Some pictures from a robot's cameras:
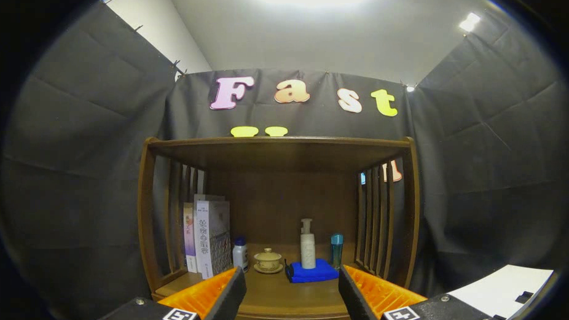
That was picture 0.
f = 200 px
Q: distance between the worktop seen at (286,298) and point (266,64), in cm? 319.6
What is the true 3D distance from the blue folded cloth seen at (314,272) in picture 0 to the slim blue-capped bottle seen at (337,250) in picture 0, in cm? 10.6
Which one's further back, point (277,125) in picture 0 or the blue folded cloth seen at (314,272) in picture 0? point (277,125) in picture 0
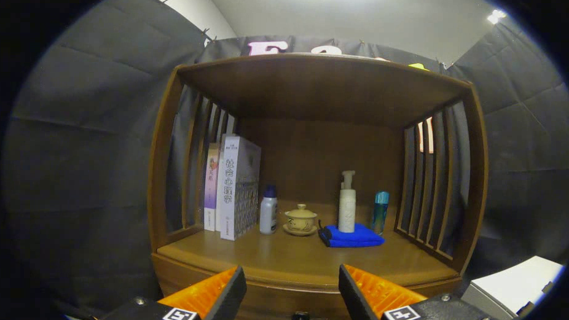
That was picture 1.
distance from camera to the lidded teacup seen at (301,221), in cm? 44.5
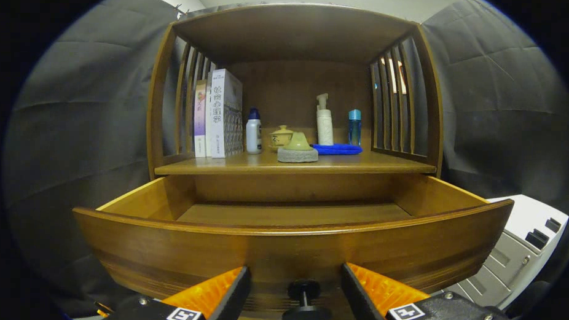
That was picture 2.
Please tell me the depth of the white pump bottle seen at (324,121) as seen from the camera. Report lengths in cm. 54.8
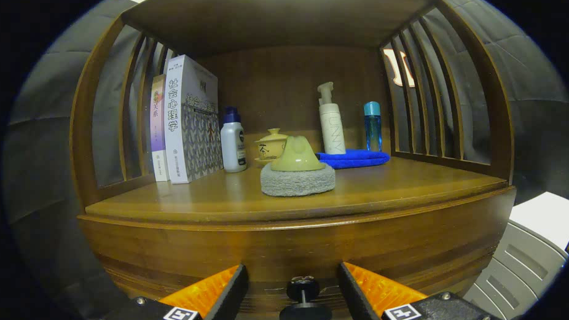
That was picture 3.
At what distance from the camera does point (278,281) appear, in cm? 13.1
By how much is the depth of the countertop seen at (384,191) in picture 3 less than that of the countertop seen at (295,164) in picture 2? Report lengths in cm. 15.6
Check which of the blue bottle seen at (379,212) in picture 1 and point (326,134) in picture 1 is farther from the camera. point (326,134) in picture 1
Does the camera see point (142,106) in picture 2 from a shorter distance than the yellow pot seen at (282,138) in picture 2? no
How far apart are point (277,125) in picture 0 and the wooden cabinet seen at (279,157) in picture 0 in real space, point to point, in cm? 79.9
